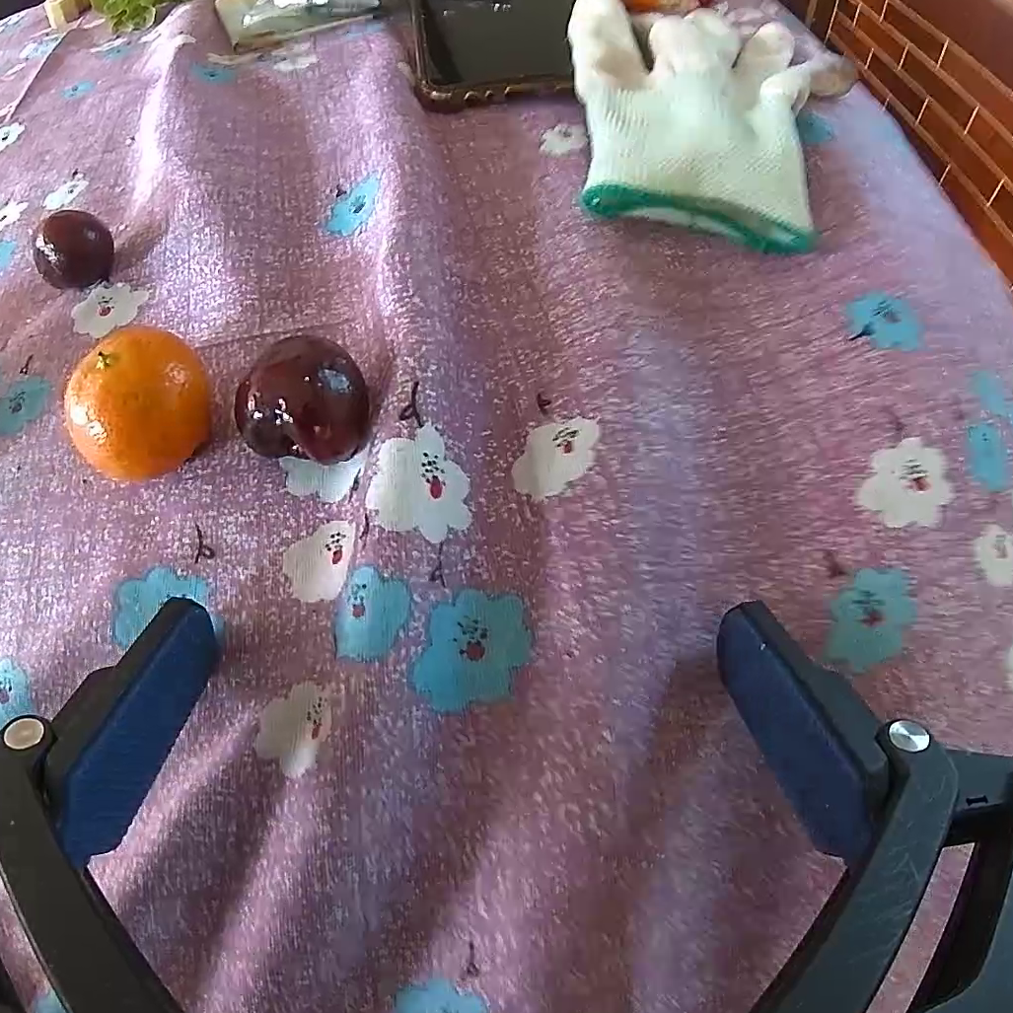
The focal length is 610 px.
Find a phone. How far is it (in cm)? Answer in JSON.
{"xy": [496, 15], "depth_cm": 22.0}
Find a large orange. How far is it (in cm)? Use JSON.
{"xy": [138, 401], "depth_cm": 11.3}
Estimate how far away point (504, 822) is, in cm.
8.6
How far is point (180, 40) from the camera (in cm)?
23.4
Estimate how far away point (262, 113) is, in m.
0.210
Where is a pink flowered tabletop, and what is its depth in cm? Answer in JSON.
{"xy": [575, 360], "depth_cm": 13.6}
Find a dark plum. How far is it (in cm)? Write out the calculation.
Location: (304, 399)
Endpoints: (298, 458), (311, 334)
Apparent size = √((311 - 298)² + (458 - 334)²) = 125 px
Actual size ≈ 2.6 cm
Distance from the camera = focal length · actual size / apparent size = 610 · 2.6 / 125 = 12.7 cm
